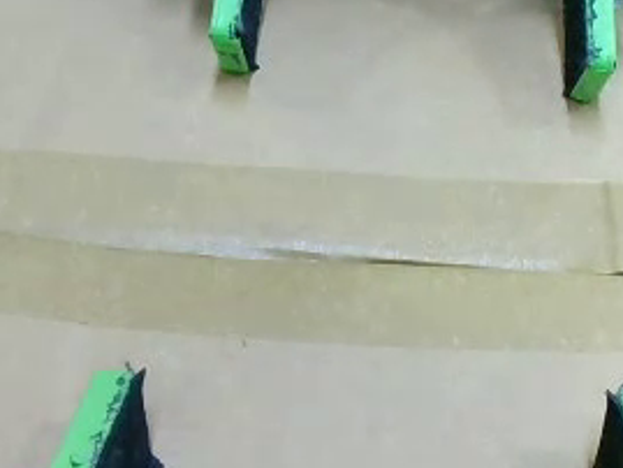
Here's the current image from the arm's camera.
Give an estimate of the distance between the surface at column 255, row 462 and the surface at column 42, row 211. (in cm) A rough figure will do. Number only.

8

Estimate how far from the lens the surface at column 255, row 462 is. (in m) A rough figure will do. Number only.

0.15

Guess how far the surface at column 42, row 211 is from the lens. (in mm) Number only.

183

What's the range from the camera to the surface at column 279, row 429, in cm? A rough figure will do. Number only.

15

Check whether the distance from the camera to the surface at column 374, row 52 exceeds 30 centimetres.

no

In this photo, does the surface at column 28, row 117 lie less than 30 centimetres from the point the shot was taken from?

yes

